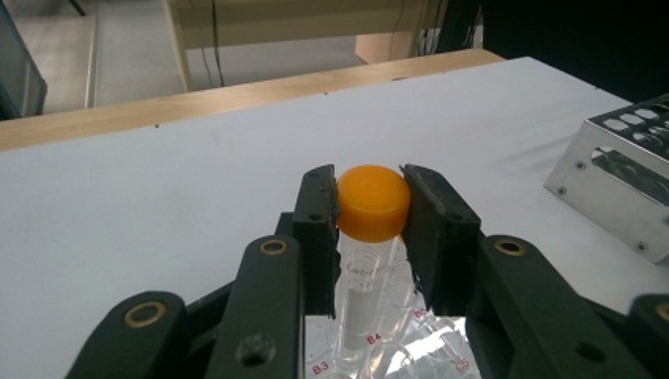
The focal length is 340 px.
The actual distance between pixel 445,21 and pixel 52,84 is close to 1.991 m.
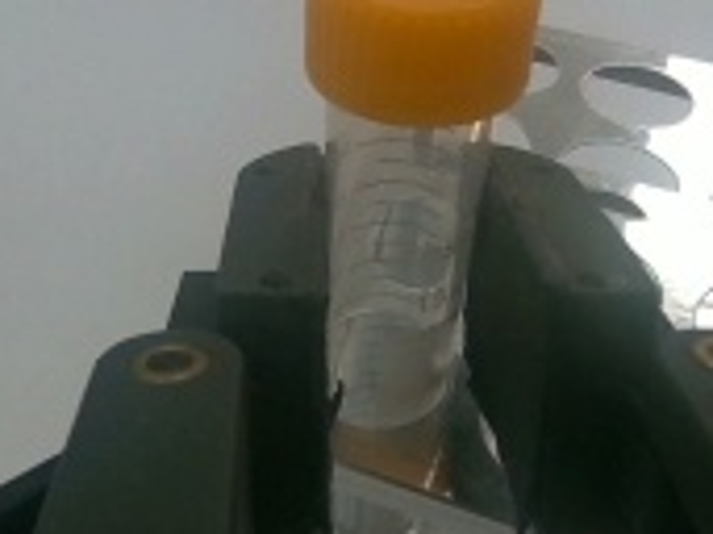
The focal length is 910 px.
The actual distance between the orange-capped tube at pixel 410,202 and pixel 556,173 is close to 0.020 m.
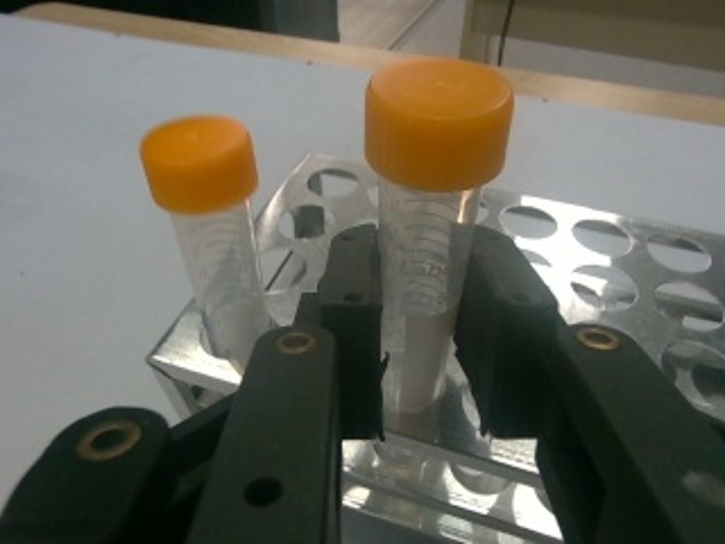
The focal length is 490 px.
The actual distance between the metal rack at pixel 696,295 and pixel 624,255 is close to 0.023 m.
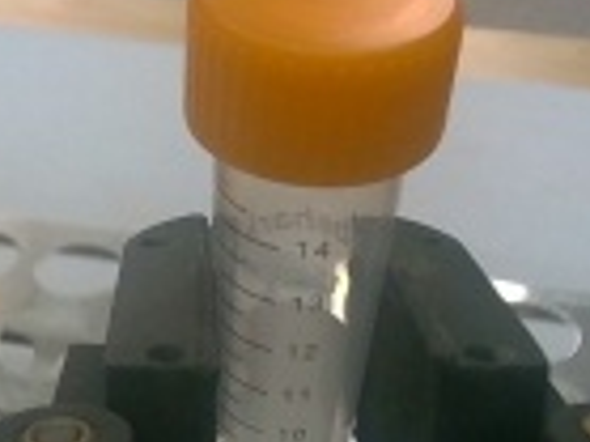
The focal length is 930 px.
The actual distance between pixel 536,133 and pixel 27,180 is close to 0.210 m.
